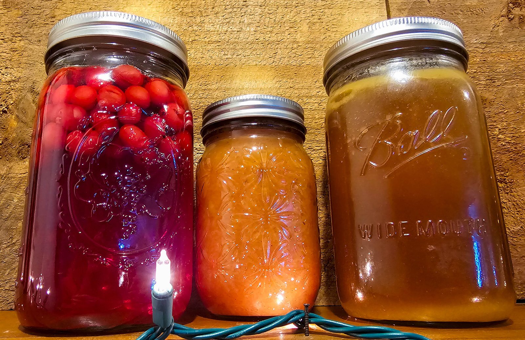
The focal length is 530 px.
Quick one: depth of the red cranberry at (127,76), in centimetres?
29.6cm
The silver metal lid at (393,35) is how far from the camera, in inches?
12.3in
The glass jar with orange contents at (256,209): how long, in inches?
5.3in
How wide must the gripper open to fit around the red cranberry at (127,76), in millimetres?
18mm
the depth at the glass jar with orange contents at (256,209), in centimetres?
31.9cm
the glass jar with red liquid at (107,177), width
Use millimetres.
88mm
